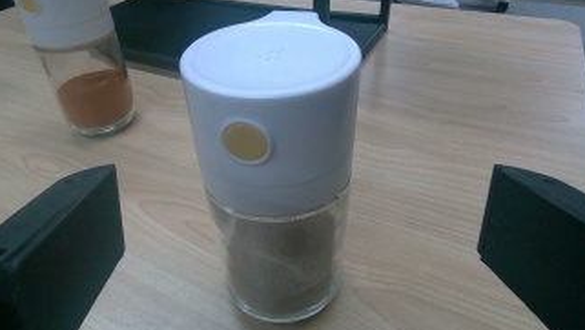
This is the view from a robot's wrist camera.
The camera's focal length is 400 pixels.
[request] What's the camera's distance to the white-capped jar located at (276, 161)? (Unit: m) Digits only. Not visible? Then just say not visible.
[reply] 0.121
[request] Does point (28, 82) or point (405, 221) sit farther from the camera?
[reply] point (28, 82)
